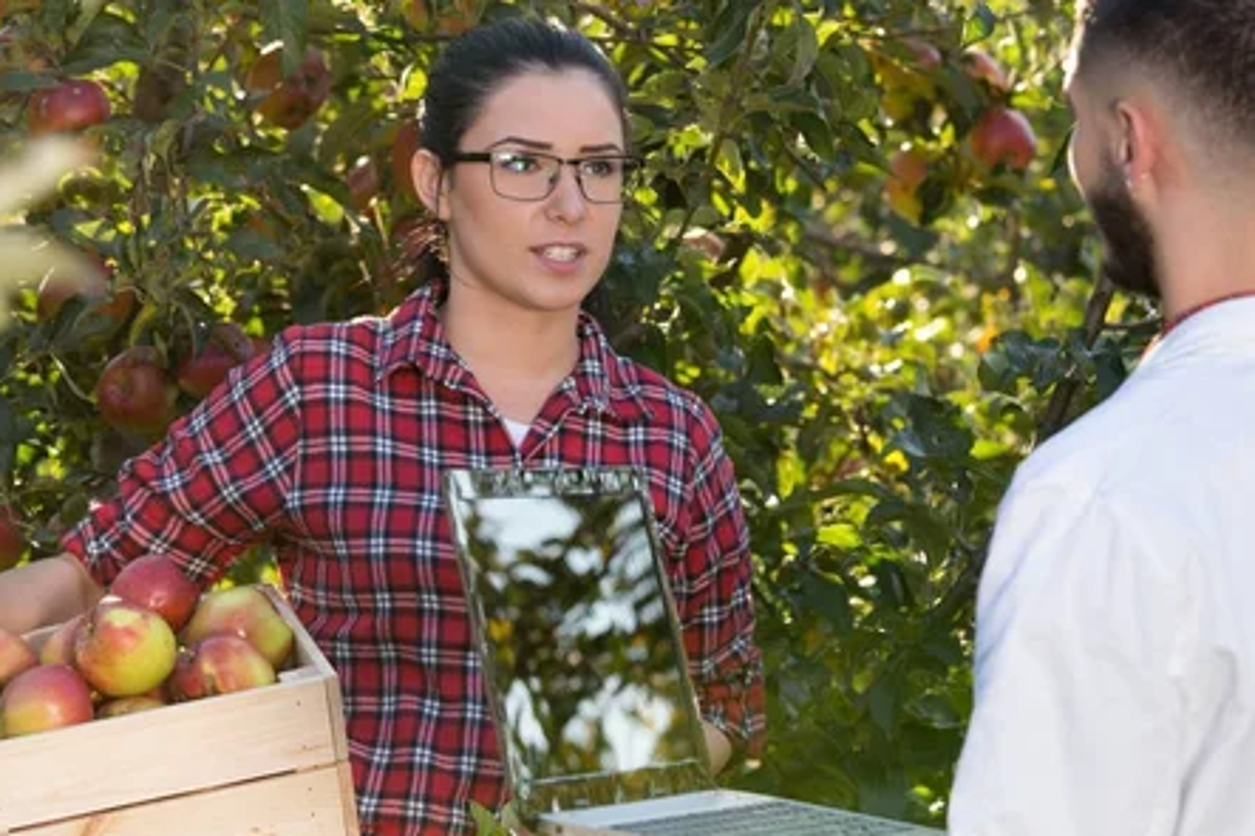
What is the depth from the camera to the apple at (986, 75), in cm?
346.9
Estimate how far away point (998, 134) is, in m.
3.486
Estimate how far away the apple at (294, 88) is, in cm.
315.8
